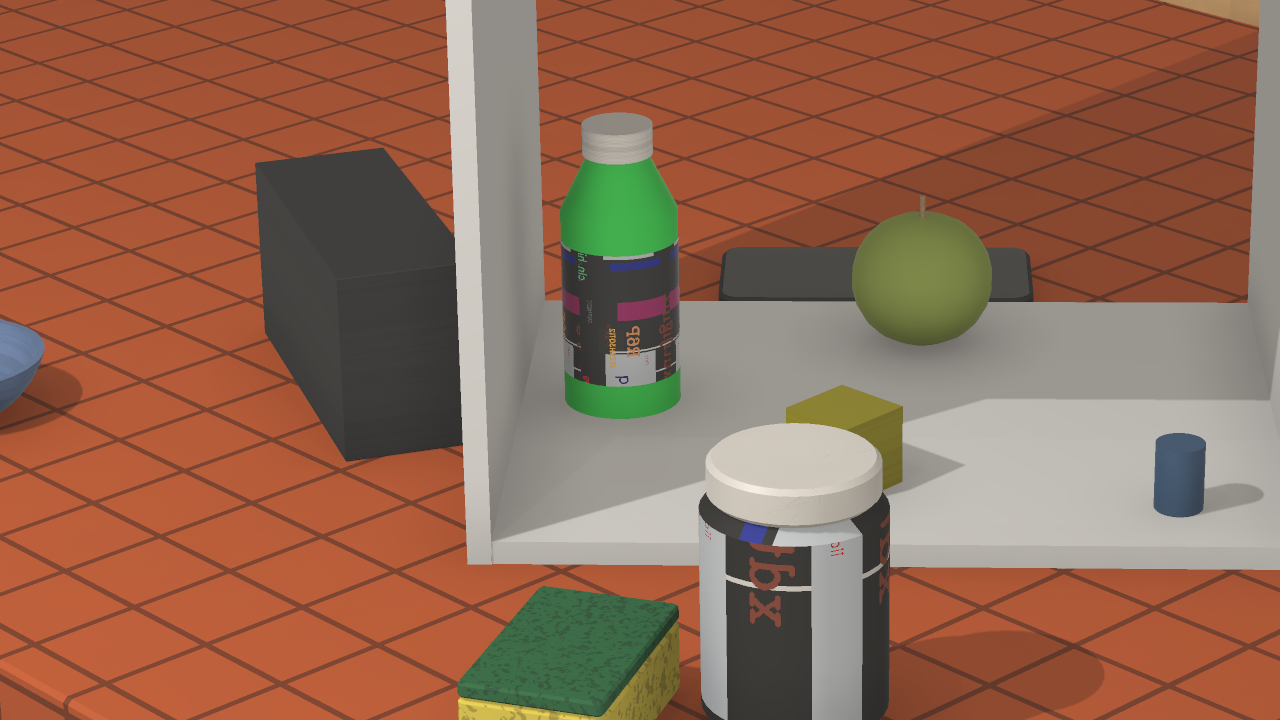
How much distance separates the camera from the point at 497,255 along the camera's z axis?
160.4 cm

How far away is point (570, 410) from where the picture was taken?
1.71 meters

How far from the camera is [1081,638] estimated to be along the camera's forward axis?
1.51m

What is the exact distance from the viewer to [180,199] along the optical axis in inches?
78.57

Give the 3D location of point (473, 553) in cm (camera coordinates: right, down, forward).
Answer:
(-6.7, 7.7, 158.5)

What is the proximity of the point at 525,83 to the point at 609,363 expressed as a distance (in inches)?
5.22

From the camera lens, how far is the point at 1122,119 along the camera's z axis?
2083 millimetres

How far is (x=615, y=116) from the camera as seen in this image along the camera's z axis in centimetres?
168.2

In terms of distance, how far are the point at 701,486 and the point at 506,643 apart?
0.21 meters

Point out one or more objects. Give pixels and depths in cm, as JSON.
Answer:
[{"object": "block", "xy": [362, 300], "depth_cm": 166.0}, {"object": "jar", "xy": [794, 576], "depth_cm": 140.1}]

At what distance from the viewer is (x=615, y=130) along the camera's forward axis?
1665mm

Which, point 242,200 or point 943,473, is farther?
point 242,200

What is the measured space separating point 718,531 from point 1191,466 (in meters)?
0.26

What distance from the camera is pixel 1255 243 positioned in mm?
1772

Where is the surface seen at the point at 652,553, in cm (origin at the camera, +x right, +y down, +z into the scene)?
(0.5, 7.7, 158.1)

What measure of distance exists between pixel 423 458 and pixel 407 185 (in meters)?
0.14

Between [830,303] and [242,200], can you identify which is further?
[242,200]

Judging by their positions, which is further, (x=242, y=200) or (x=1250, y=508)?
(x=242, y=200)
